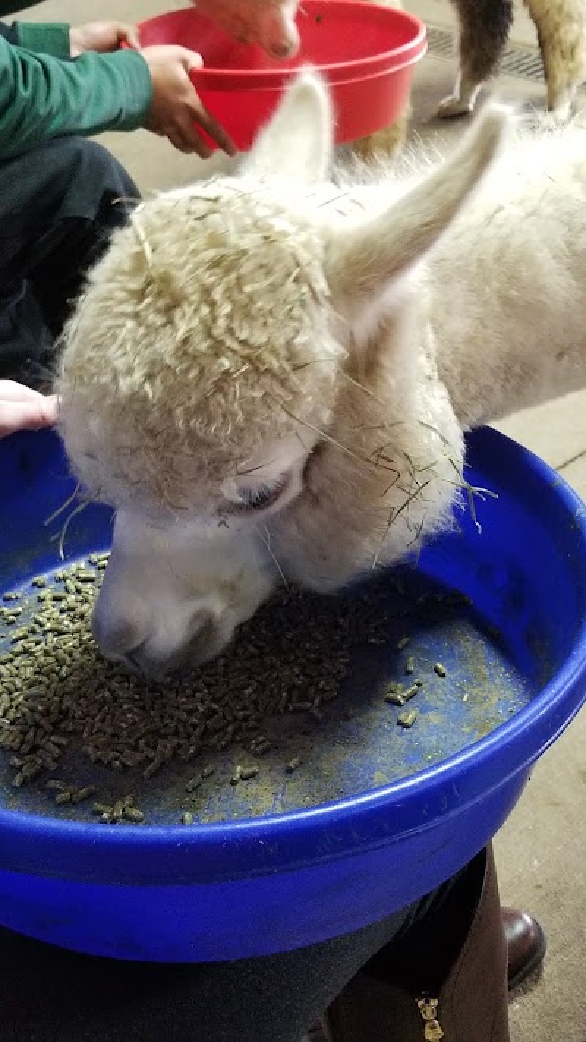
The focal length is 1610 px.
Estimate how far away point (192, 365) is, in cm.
139.5
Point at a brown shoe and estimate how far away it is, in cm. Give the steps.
Pixel: (522, 944)
Endpoints: (520, 912), (522, 982)
Size in pixels = sqrt((522 - 520)^2 + (982 - 912)^2) = 70 px
Physical size: about 8.0 cm
Distance from the camera = focal length * physical size / size in pixels = 1610 * 8.0 / 70 = 184.0 cm
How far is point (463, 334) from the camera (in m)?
1.614
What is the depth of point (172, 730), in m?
1.665
